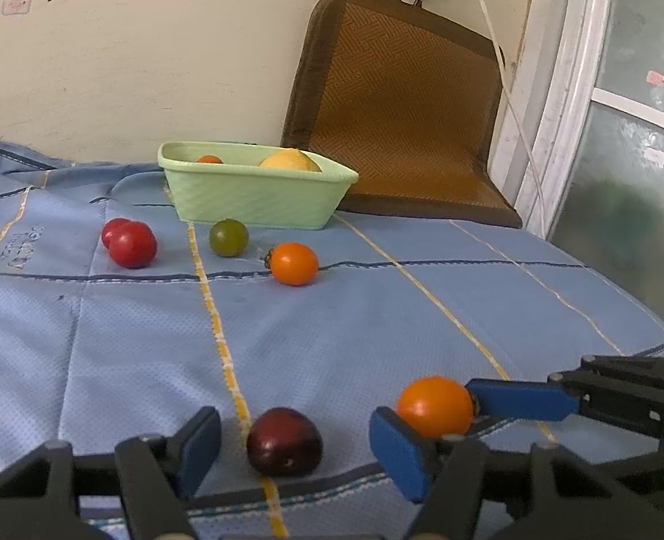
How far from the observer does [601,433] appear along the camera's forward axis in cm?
19.6

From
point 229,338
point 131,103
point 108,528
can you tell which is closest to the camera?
point 108,528

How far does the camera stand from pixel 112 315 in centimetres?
20.1

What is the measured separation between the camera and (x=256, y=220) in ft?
1.151

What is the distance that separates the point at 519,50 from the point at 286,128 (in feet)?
1.508

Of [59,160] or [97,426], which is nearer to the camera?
[97,426]

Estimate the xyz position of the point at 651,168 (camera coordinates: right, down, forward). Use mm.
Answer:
(463, -160, 486)

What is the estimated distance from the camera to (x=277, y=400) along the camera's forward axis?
0.576 ft

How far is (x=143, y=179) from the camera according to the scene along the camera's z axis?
1.421 ft

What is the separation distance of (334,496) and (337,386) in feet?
0.198

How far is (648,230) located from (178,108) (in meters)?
0.651

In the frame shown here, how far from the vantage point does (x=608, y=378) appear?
163mm

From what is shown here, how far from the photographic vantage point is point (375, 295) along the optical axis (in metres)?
0.283

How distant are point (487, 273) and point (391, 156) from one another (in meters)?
0.282

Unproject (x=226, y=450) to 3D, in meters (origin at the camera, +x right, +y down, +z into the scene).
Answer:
(-0.039, 0.066, 0.145)

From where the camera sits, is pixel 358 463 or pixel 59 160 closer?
pixel 358 463

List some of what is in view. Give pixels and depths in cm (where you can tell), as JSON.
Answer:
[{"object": "green tomato", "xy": [228, 237], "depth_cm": 28.3}, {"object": "blue cloth", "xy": [348, 336], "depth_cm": 23.2}, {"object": "green basket", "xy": [253, 197], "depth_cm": 33.6}, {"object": "dark purple tomato", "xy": [285, 441], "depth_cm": 13.6}, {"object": "yellow fruit", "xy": [290, 159]}]

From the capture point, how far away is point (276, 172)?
32.4 cm
